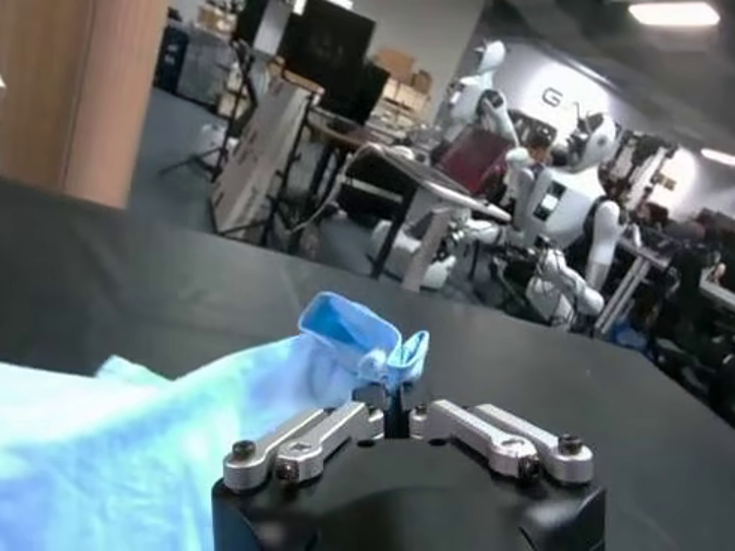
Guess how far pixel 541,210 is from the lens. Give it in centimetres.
roughly 203.1 cm
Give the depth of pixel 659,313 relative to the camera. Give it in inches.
roughly 119.6 in
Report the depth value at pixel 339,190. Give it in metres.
roughly 4.161 m
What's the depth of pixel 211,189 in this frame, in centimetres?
roughly 329.0 cm
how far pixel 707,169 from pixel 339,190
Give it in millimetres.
roughly 4707 mm
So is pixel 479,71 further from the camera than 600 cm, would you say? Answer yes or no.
no
